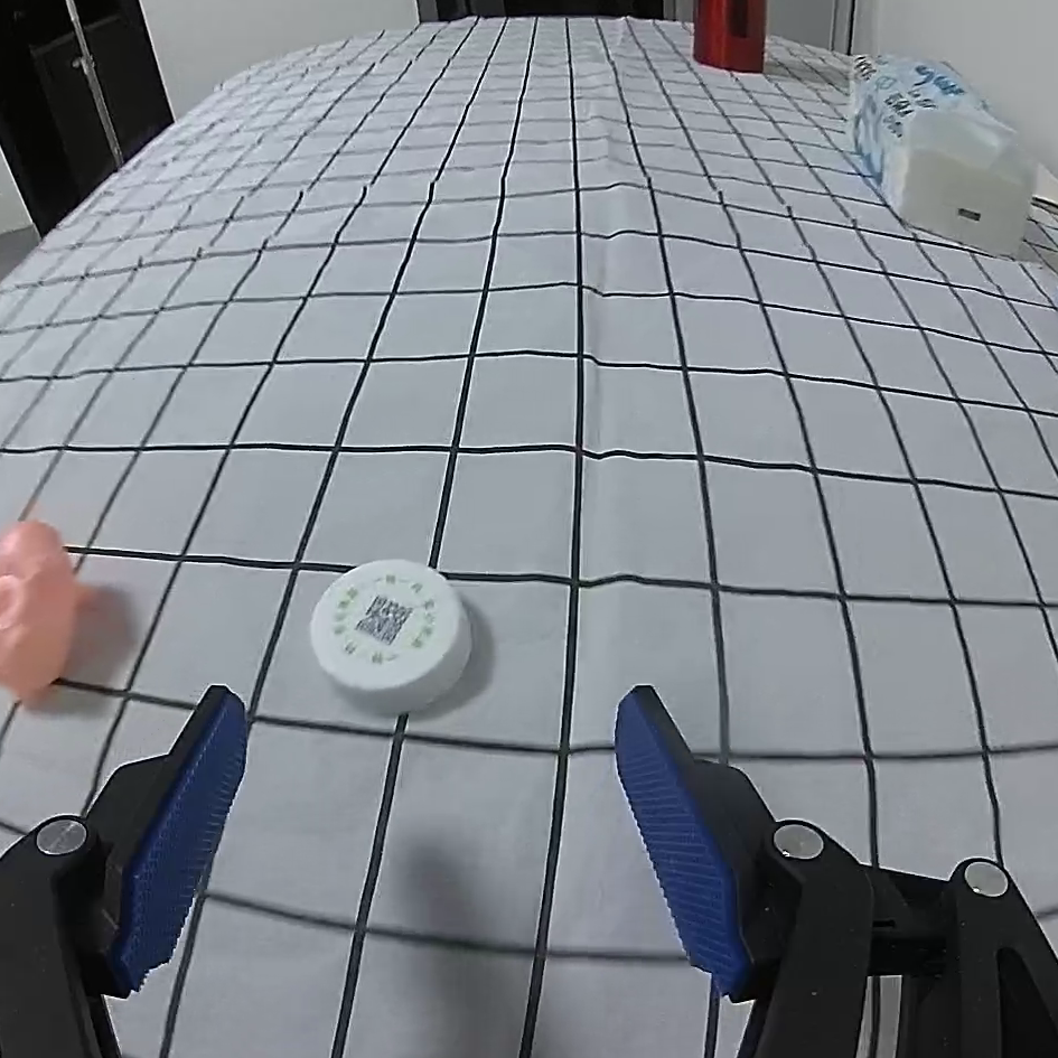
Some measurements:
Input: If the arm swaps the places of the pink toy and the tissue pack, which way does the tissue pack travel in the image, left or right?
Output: left
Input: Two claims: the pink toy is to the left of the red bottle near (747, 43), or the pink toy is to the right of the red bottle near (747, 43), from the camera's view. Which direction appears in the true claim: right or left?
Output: left
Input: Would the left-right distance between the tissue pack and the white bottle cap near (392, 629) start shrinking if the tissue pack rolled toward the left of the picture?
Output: yes
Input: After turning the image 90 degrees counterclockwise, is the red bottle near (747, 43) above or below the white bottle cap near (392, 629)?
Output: above
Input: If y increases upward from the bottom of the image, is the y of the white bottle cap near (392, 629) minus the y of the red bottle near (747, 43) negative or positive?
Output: negative
